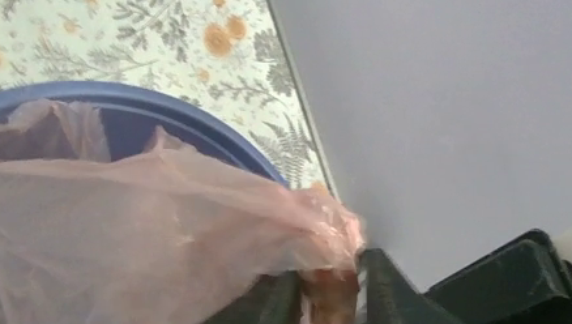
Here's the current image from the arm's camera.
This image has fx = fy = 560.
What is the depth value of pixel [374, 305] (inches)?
Approximately 4.1 in.
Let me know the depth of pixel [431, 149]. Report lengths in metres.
Approximately 0.748 m.
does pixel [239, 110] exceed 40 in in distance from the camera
Nope.
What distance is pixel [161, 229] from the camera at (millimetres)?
Approximately 152 mm.
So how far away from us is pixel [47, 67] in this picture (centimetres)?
Approximately 50.5 cm.
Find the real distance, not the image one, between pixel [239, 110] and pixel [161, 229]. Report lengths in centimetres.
Approximately 52.4 cm.
